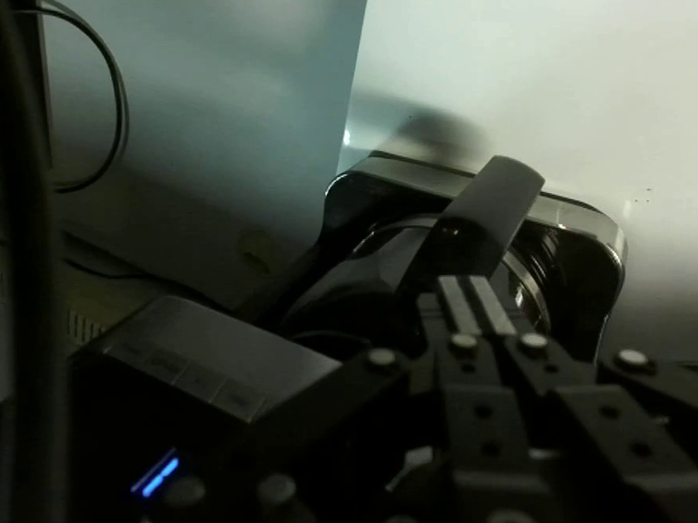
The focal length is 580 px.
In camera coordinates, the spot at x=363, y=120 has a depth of 43 cm.
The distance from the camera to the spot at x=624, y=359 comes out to 12 cm.
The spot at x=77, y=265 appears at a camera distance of 82 cm.
